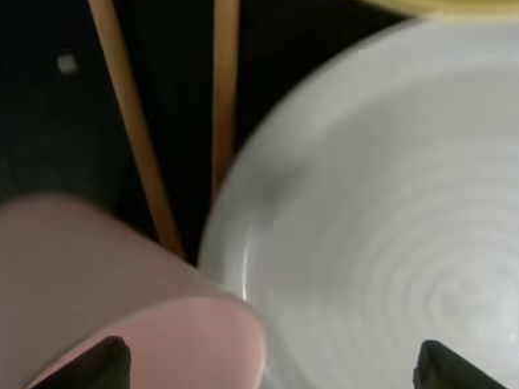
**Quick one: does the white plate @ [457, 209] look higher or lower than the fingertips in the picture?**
higher

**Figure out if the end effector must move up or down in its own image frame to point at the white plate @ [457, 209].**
up

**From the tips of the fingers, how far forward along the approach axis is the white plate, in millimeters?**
57 millimeters

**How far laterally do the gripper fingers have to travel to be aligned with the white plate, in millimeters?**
right: 62 millimeters

